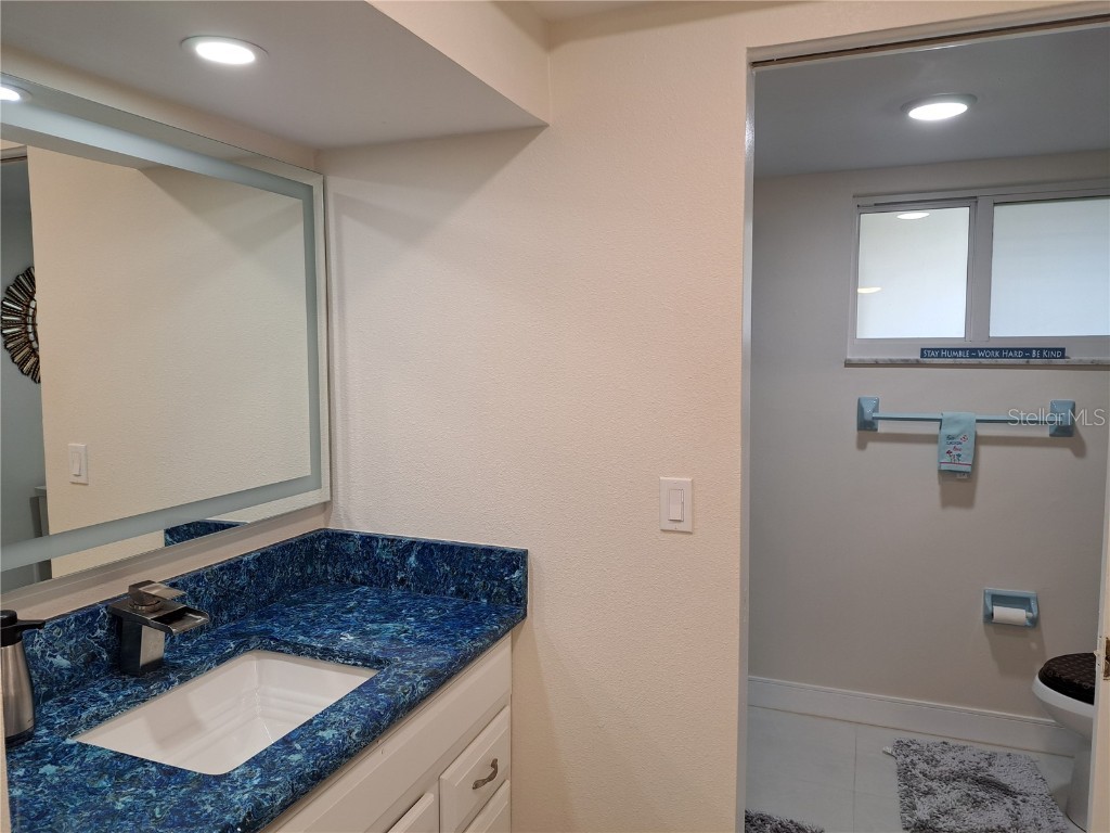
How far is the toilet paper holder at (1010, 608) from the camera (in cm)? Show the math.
Edge pixels: (982, 606), (1038, 610)
True size ≈ 20.1 cm
Size in pixels = √((1038 - 982)² + (610 - 606)²) = 56 px
Focal length ≈ 770 px
Depth = focal length · true size / size in pixels = 770 · 20.1 / 56 = 276.4 cm
